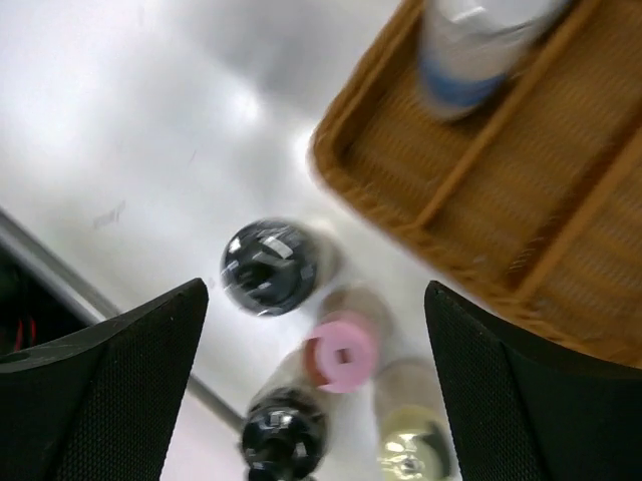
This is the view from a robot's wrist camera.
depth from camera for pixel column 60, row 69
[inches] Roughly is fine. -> Approximately 15 in
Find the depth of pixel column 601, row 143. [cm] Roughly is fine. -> Approximately 31 cm
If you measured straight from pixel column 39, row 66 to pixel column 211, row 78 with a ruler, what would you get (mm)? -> Approximately 187 mm
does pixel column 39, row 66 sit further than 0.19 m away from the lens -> Yes
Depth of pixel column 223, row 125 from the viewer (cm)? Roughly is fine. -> Approximately 37 cm
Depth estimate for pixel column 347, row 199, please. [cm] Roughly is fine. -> Approximately 29 cm
